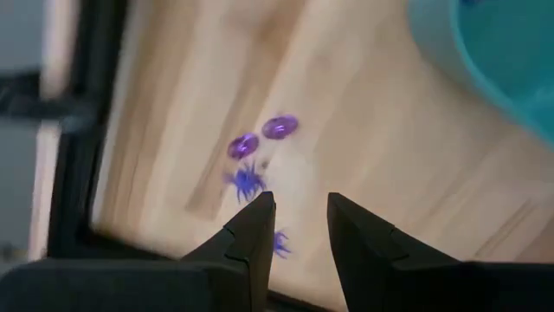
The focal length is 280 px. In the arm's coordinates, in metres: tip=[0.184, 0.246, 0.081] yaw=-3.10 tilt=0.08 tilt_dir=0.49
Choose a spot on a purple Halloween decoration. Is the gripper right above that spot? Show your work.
Purple Halloween decoration: at (247, 180)
Spot straight below the gripper: (303, 137)
Gap right in the image ~ -0.040 m
Gap up in the image ~ -0.033 m
Image right, in the arm's axes = (cos(yaw), sin(yaw)) = (cos(-3.10), sin(-3.10)) = (-0.999, -0.042)
Image up, in the arm's axes = (-sin(yaw), cos(yaw)) = (0.042, -0.999)
Move = gap right * image right + gap up * image up = -0.040 * (-0.999, -0.042) + (-0.033) * (0.042, -0.999) = (0.039, 0.035) m
Goal = tip + move = (0.184, 0.246) + (0.039, 0.035) = (0.223, 0.281) m
Length of the move = sqrt(0.039**2 + 0.035**2) = 0.052 m
Lined up (within 0.02 m)? 0.052 >= 0.02, so no
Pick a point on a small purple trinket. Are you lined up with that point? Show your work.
Small purple trinket: at (281, 125)
Spot straight below the gripper: (303, 137)
Gap right in the image ~ -0.015 m
Gap up in the image ~ 0.009 m
Image right, in the arm's axes = (cos(yaw), sin(yaw)) = (cos(-3.10), sin(-3.10)) = (-0.999, -0.042)
Image up, in the arm's axes = (-sin(yaw), cos(yaw)) = (0.042, -0.999)
Move = gap right * image right + gap up * image up = -0.015 * (-0.999, -0.042) + 0.009 * (0.042, -0.999) = (0.015, -0.008) m
Goal = tip + move = (0.184, 0.246) + (0.015, -0.008) = (0.199, 0.238) m
Length of the move = sqrt(0.015**2 + (-0.008)**2) = 0.017 m
Lined up (within 0.02 m)? 0.017 < 0.02, so yes
